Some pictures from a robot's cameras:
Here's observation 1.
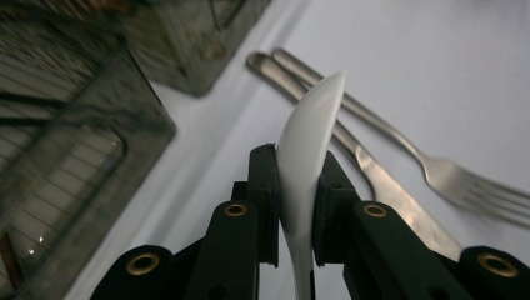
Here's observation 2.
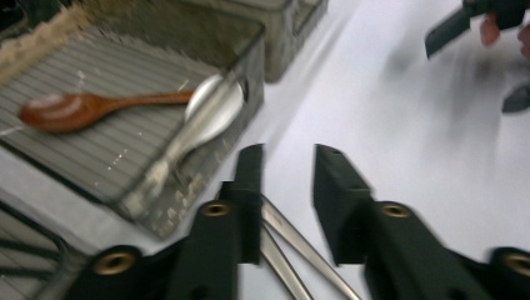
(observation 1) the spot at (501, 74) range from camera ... 7 inches
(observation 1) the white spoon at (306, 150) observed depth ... 4 inches
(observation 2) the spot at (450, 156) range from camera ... 9 inches
